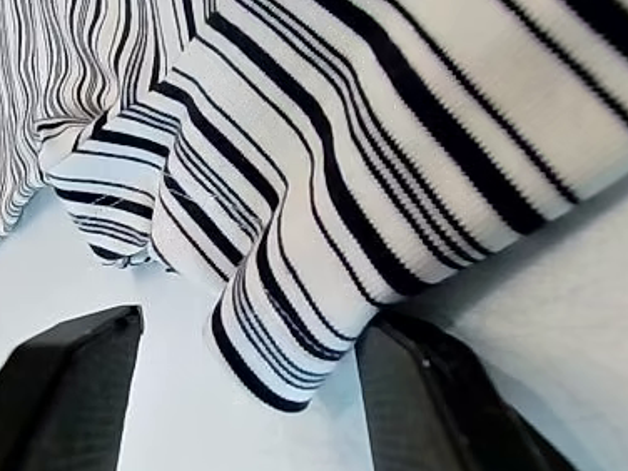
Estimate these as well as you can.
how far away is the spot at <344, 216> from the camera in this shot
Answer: Somewhere near 84mm.
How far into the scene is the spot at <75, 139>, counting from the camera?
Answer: Roughly 158mm from the viewpoint.
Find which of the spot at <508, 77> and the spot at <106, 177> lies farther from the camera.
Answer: The spot at <106, 177>, it's more distant.
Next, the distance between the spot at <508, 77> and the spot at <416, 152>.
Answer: Around 14mm.
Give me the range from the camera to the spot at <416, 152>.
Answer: Somewhere near 78mm.
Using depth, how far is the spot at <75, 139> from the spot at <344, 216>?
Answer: Roughly 113mm.
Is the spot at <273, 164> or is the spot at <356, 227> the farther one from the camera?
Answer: The spot at <273, 164> is further away.
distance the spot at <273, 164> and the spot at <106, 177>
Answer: Somewhere around 70mm.
